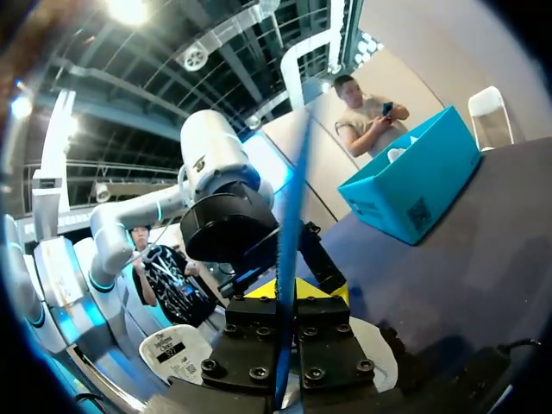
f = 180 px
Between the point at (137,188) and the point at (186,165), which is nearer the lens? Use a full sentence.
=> Between the point at (186,165) and the point at (137,188), the one closer to the camera is the point at (186,165).
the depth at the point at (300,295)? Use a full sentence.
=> Relative to the camera, the point at (300,295) sits at a depth of 9 cm.
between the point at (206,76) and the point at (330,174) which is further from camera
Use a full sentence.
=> Comparing how far the point at (206,76) and the point at (330,174) are from the camera, the farther is the point at (206,76).
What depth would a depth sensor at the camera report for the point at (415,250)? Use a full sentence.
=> Along the camera's viewing axis, the point at (415,250) is 25 cm out.
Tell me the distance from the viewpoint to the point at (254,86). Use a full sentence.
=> In this image, the depth of the point at (254,86) is roughly 456 cm.
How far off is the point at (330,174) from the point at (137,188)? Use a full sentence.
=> Measured point to point, the point at (137,188) and the point at (330,174) are 574 cm apart.
